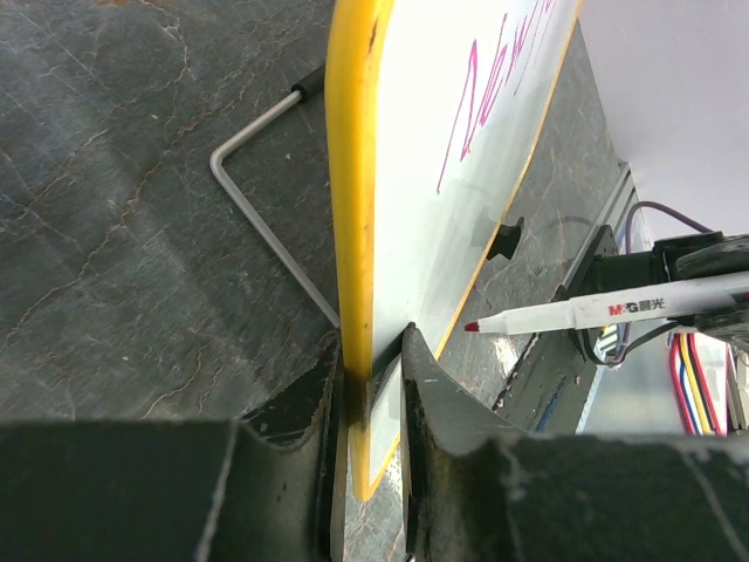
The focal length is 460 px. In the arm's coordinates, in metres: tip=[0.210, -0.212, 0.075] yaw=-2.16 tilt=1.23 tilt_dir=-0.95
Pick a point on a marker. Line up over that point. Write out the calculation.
Marker: pixel (674, 299)
Where the gripper would land: (258, 352)
Offset right in the picture ≈ 0.048 m
Offset up in the picture ≈ 0.011 m
Picture right, in the arm's axes = (cos(yaw), sin(yaw)) = (cos(-2.16), sin(-2.16)) = (-0.556, -0.831)
Picture up, in the arm's axes = (-sin(yaw), cos(yaw)) = (0.831, -0.556)
Move = offset right · picture right + offset up · picture up = 0.048 · (-0.556, -0.831) + 0.011 · (0.831, -0.556) = (-0.018, -0.046) m
New position = tip + move = (0.210, -0.212) + (-0.018, -0.046) = (0.192, -0.258) m
Length of the move = √((-0.018)² + (-0.046)²) = 0.049 m
Lined up already (within 0.02 m)? 0.049 ≥ 0.02, so no
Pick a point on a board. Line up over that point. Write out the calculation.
Board: pixel (440, 84)
Where the gripper would land: (258, 352)
Offset right in the picture ≈ -0.042 m (as if seen from straight overhead; perspective puts the point's pixel right of the landing spot)
Offset up in the picture ≈ 0.043 m
Picture right, in the arm's axes = (cos(yaw), sin(yaw)) = (cos(-2.16), sin(-2.16)) = (-0.556, -0.831)
Picture up, in the arm's axes = (-sin(yaw), cos(yaw)) = (0.831, -0.556)
Move = offset right · picture right + offset up · picture up = -0.042 · (-0.556, -0.831) + 0.043 · (0.831, -0.556) = (0.059, 0.011) m
New position = tip + move = (0.210, -0.212) + (0.059, 0.011) = (0.269, -0.201) m
Length of the move = √(0.059² + 0.011²) = 0.060 m
Lined up already (within 0.02 m)? 0.060 ≥ 0.02, so no
